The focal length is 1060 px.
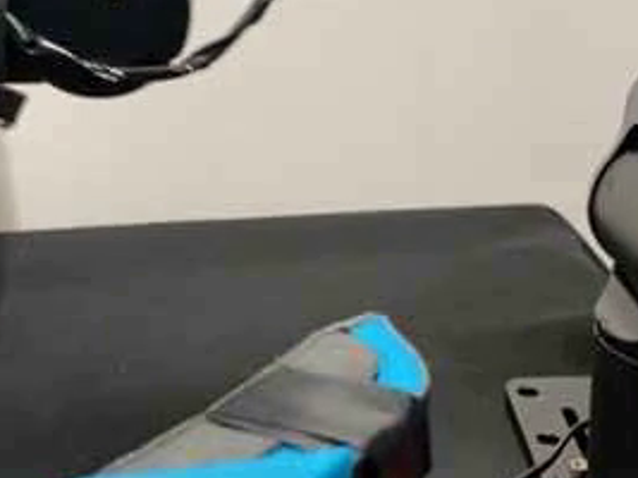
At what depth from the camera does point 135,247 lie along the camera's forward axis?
0.773m

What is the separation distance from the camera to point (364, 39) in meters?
0.790

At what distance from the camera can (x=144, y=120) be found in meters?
0.788

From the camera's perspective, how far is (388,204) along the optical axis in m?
0.832

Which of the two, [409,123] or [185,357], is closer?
[185,357]

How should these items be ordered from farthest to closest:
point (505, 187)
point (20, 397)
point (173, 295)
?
point (505, 187) → point (173, 295) → point (20, 397)

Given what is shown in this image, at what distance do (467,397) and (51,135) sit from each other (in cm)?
39.3

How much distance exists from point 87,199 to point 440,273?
27.7cm

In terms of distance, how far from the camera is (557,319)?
63.6 centimetres

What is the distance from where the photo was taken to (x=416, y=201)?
835 mm

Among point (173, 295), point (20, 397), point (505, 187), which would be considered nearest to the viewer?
point (20, 397)

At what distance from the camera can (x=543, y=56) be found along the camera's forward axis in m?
0.814

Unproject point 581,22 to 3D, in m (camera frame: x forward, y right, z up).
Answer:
(0.809, 0.191, 0.159)

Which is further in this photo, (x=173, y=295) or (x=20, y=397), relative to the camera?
(x=173, y=295)

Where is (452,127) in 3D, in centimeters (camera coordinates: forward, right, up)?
(82.1, 10.0, 8.4)

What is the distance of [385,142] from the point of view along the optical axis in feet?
2.680

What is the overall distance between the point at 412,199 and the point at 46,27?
54.0cm

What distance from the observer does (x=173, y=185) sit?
806mm

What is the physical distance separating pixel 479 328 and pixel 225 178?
263mm

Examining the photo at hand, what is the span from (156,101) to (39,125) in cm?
8.9

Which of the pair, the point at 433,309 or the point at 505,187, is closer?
the point at 433,309

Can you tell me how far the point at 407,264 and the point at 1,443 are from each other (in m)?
0.314

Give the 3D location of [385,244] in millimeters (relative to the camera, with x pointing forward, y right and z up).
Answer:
(762, 47, -4)
